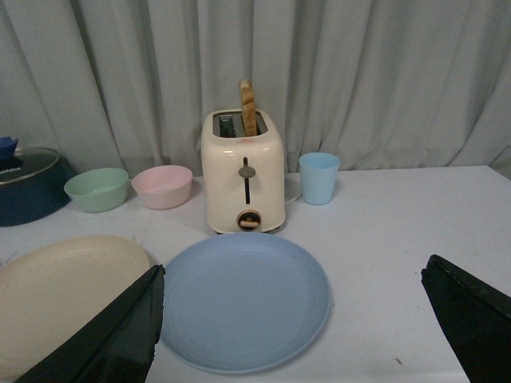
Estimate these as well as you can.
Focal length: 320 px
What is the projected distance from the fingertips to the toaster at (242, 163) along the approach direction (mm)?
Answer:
341 mm
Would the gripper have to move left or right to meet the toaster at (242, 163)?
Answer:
left
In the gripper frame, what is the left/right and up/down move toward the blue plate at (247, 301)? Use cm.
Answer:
1.9 cm left; 25.5 cm down
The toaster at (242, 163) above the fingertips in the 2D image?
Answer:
yes
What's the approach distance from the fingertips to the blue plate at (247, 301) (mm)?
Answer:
211 mm
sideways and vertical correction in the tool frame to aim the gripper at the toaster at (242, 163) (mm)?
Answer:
28 mm left; 120 mm down
